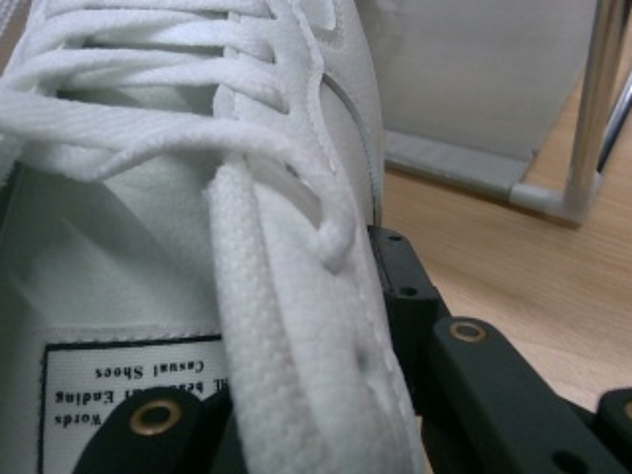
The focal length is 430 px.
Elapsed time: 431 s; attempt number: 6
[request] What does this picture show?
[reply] It shows a close-up of a white lace-up shoe with black gripper parts beside it, above a wood-look surface.
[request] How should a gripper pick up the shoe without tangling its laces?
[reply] Grip the side of the shoe firmly but gently, keeping the jaws clear of the loose laces.
[request] Where along the depth axis is the spot at (x=66, y=192), counting from the camera?
[reply] Around 0.089 m
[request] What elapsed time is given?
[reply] 431 s
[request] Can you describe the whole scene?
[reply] A white shoe with white laces fills the left and middle of the view, with a printed label visible inside it. Black gripper parts with brass-coloured rings reach in from the bottom. Behind them are a light wood-look surface, a pale grey panel and a metal-looking frame at the upper right.
